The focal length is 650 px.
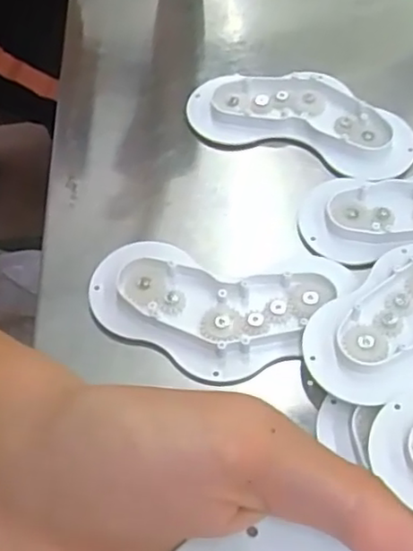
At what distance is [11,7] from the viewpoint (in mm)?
712

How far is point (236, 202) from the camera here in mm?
407

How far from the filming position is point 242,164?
1.388ft

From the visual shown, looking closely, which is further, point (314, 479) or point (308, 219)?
point (308, 219)

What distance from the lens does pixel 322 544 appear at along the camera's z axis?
0.499 feet

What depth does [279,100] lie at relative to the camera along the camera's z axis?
436mm

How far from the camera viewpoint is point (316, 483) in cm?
14.5

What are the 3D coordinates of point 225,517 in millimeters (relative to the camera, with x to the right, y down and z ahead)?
(4, 55, 147)

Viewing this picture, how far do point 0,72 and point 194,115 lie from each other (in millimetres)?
401

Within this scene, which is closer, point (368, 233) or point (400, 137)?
point (368, 233)

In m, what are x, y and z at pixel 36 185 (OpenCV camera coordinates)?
(-0.348, -0.185, 1.364)

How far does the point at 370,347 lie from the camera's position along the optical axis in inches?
12.76

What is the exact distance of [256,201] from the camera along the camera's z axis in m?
0.406

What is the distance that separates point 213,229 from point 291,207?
0.050 m

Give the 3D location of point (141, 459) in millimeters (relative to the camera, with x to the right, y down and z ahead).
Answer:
(-14, 41, 146)

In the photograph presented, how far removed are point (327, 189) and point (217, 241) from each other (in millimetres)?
75

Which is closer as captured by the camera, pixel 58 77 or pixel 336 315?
pixel 336 315

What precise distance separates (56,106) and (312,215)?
46.6cm

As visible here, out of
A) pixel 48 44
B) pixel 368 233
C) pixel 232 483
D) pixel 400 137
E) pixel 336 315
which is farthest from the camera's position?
pixel 48 44

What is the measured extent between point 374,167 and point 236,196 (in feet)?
0.290

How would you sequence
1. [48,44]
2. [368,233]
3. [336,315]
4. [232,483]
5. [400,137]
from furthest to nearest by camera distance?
1. [48,44]
2. [400,137]
3. [368,233]
4. [336,315]
5. [232,483]

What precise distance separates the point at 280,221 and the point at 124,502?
0.267 metres

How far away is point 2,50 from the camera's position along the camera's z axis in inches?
29.15
